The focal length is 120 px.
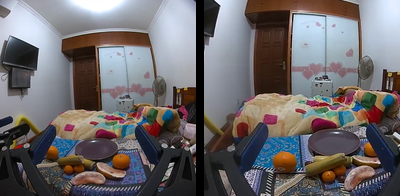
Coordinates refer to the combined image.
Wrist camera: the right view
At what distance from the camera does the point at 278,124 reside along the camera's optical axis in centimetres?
70.0

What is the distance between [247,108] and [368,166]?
2.719ft

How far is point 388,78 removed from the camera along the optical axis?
4.800 ft

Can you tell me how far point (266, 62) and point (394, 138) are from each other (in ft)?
9.312

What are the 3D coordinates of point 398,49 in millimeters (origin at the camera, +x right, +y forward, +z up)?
(1357, 1157, 680)

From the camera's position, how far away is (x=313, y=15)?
197.1 cm

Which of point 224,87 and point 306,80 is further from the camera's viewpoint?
point 306,80

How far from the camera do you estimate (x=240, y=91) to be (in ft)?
7.225

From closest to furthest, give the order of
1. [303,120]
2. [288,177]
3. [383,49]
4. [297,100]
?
1. [288,177]
2. [303,120]
3. [297,100]
4. [383,49]

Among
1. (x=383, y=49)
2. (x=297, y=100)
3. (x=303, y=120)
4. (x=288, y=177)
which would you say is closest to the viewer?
(x=288, y=177)

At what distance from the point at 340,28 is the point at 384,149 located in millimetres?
2583

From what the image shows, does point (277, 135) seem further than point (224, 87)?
No

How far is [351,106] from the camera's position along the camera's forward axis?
39.15 inches

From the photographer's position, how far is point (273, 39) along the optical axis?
257.2 centimetres

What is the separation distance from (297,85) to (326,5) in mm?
1822

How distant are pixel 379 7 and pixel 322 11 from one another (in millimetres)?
1161

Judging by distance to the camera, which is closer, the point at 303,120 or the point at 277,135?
the point at 277,135

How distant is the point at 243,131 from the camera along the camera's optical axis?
27.56 inches

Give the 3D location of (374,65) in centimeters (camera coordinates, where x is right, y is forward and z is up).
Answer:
(131.6, 180.3, 59.3)

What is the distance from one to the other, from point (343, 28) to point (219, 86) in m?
2.509

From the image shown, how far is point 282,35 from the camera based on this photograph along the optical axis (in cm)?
255.5

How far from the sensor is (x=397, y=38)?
3.641 ft

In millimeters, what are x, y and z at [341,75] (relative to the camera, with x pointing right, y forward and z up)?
(807, 2287, 449)
